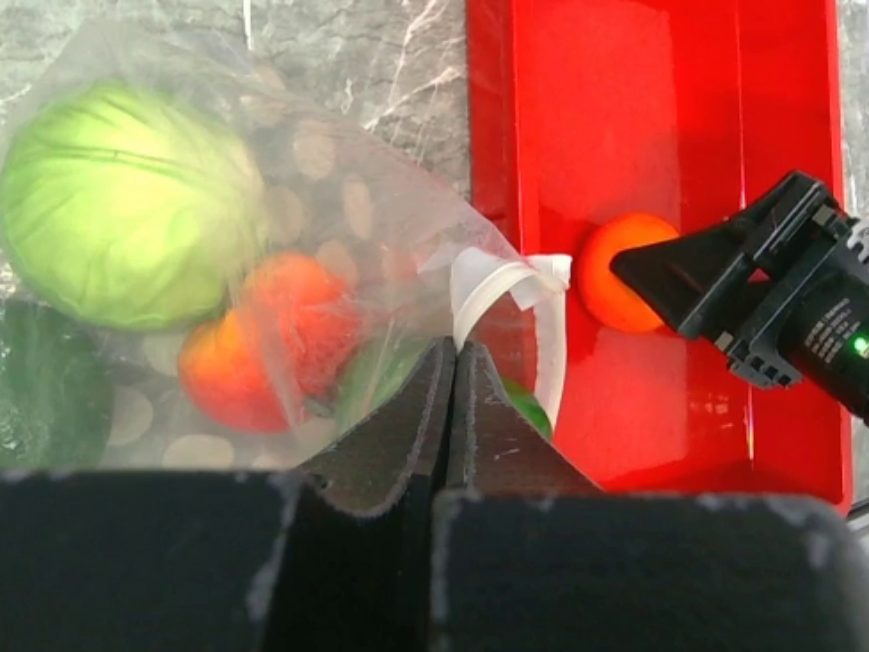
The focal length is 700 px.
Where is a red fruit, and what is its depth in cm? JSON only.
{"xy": [292, 327], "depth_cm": 28.3}
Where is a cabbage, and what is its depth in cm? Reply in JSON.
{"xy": [127, 194], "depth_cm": 24.9}
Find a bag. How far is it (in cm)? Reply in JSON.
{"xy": [185, 270], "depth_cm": 26.0}
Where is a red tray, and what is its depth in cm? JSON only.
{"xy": [653, 2], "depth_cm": 50.7}
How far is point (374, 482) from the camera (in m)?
0.076
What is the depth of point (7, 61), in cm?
29.8
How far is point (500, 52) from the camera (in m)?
0.381
